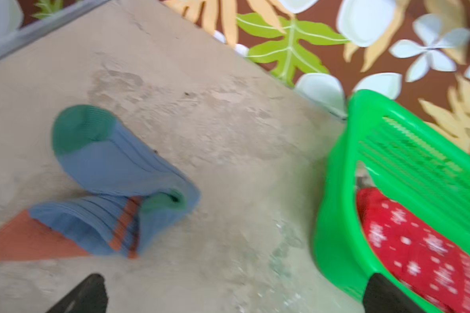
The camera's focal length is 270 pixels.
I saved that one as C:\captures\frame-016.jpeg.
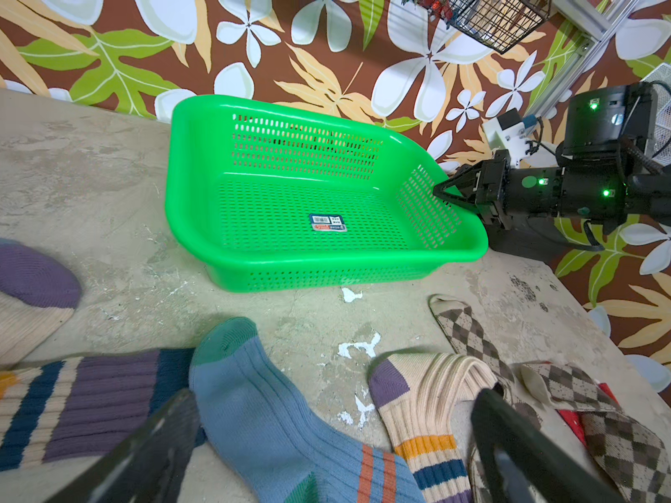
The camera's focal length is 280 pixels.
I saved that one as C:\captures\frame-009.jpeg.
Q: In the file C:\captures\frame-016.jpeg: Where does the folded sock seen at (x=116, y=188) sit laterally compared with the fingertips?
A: 0.103 meters to the left, more or less.
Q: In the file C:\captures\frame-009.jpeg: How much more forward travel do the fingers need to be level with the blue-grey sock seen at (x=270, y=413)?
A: 0.087 meters in the pointing direction.
